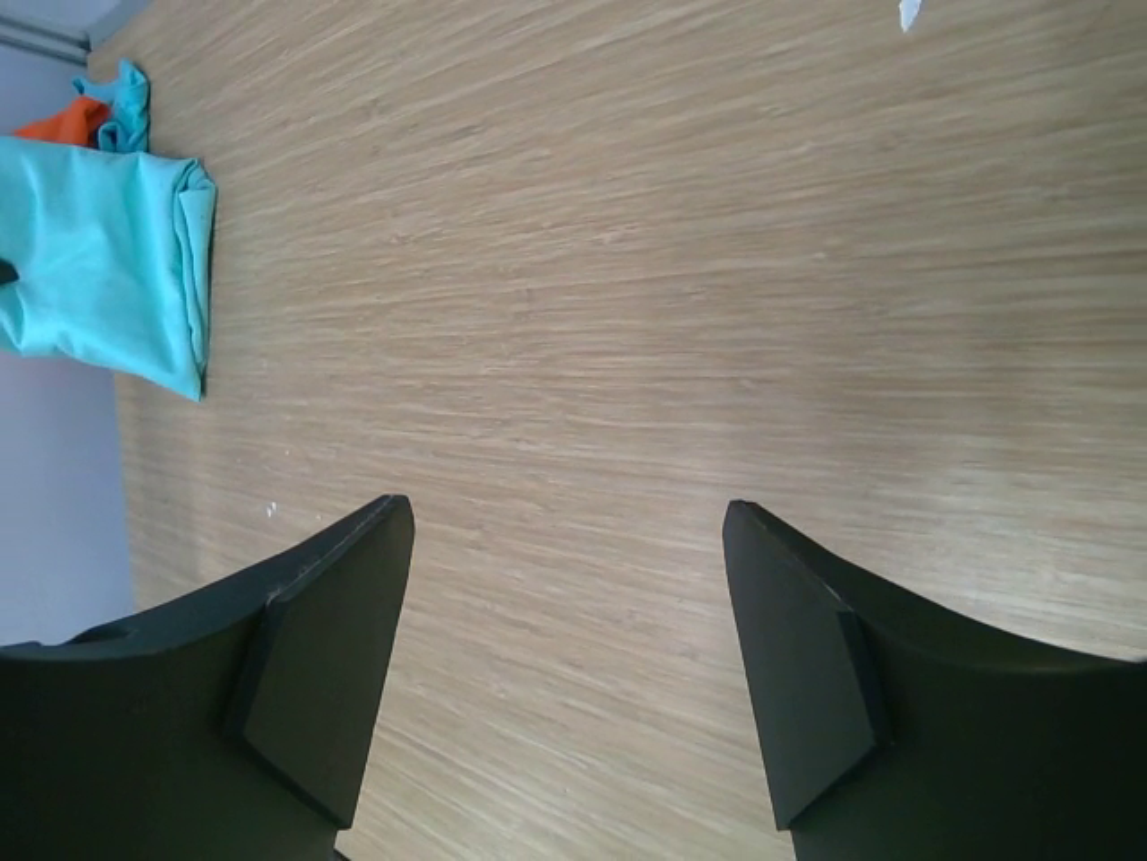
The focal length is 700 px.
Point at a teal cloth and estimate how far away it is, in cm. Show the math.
Position in the image: (104, 234)
Edges: (97, 365), (109, 153)
Apparent size = sqrt((109 - 97)^2 + (365 - 153)^2) = 212 px
Physical size: about 17.8 cm
Depth = focal length * physical size / apparent size = 700 * 17.8 / 212 = 58.8 cm
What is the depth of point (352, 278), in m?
0.461
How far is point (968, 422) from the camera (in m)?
0.241
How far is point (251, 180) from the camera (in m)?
0.531
